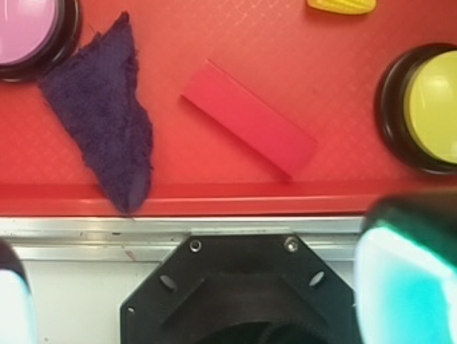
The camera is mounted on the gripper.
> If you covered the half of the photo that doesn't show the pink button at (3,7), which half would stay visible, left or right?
left
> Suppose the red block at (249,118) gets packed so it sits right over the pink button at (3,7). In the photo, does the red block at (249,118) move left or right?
left
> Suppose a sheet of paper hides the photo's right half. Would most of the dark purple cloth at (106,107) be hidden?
no
